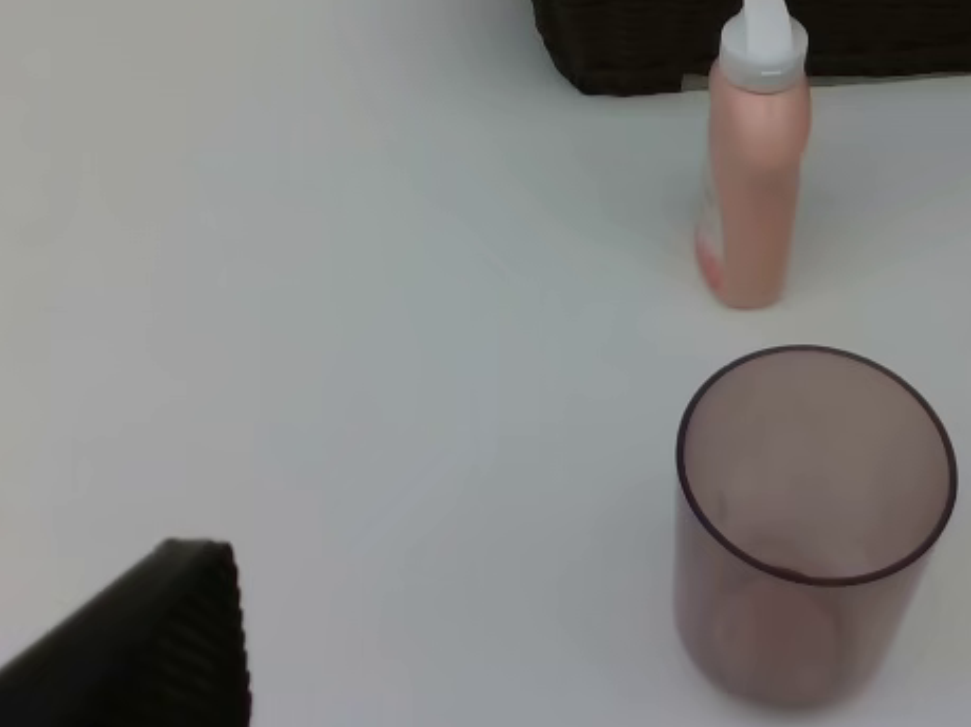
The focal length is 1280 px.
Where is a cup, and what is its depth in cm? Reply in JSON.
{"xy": [815, 463], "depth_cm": 36.9}
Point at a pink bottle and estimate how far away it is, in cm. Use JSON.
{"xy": [758, 85], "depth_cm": 40.7}
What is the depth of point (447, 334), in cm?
46.3
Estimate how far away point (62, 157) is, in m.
0.52
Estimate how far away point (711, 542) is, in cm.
30.6
